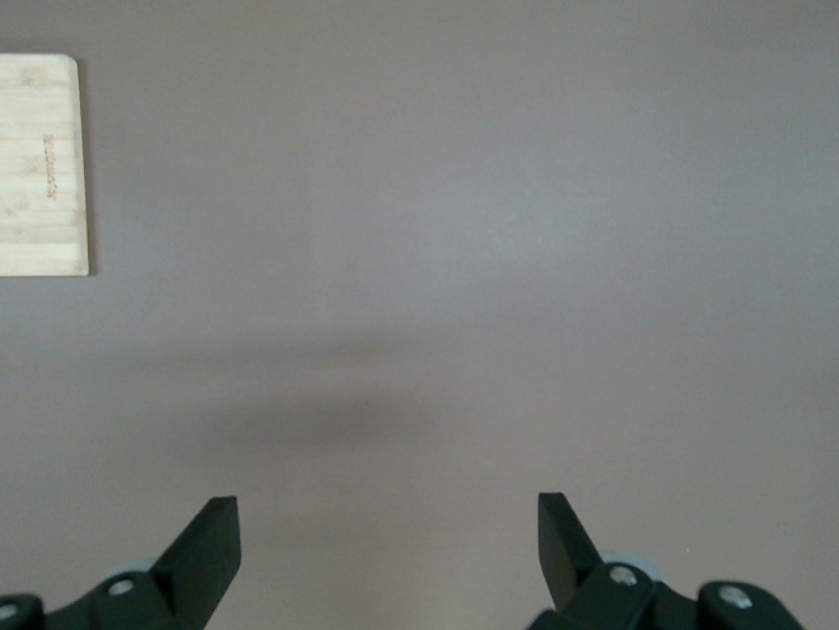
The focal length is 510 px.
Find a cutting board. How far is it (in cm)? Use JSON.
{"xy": [42, 164], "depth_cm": 55.2}
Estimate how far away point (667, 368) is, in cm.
58.3
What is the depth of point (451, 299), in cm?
57.7
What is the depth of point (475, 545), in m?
0.60
